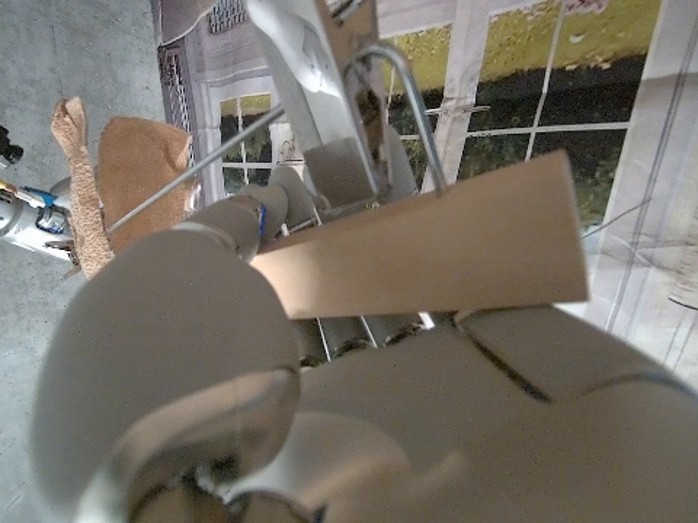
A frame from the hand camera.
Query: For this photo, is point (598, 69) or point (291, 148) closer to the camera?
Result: Point (598, 69)
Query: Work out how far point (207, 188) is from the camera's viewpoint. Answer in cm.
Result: 79 cm
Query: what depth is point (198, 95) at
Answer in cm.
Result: 72 cm
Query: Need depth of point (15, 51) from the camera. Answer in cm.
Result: 59 cm
